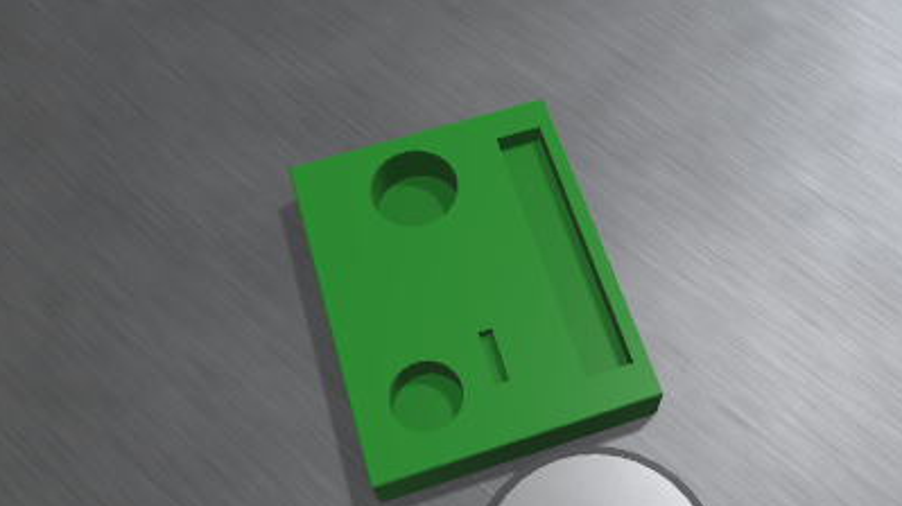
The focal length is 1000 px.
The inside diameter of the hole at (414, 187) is 35mm.
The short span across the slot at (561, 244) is 19mm.
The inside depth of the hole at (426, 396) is 14mm.
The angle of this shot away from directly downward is 27 degrees.
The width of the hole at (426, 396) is 27mm.
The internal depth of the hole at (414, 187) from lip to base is 20mm.
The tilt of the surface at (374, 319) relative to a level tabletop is 0 degrees.
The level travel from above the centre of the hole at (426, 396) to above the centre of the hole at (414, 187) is 87mm.
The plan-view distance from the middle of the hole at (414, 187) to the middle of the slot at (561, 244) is 64mm.
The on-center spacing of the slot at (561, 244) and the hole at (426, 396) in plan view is 78mm.
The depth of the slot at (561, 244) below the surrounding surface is 10mm.
